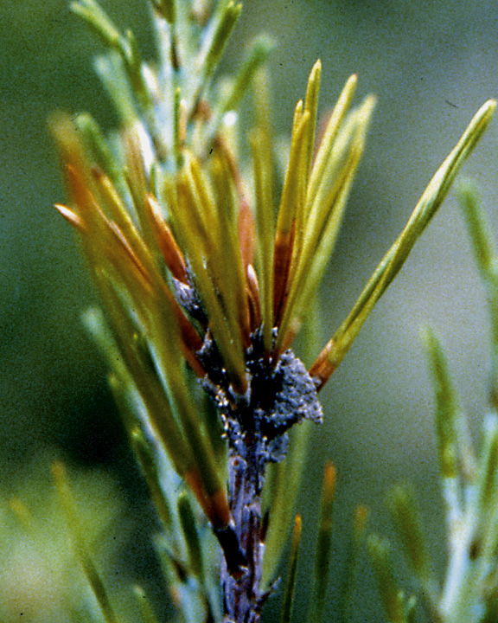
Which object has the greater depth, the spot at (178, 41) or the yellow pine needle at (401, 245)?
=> The spot at (178, 41).
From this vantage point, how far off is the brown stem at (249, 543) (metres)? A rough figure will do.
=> Approximately 0.08 metres.
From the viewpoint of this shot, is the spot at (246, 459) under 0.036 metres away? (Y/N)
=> N.
